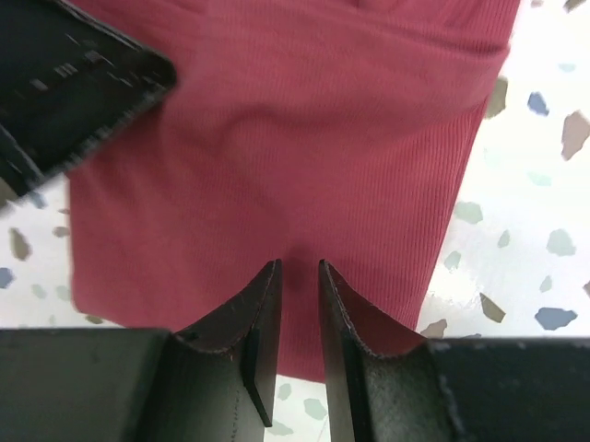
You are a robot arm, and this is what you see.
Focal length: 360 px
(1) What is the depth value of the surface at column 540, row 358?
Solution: Around 32 mm
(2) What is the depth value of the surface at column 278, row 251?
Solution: Around 176 mm
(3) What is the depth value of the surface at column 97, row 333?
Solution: Around 34 mm
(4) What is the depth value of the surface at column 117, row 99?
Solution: Around 133 mm
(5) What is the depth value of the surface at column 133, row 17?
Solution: Around 162 mm
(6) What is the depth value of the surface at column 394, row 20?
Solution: Around 145 mm
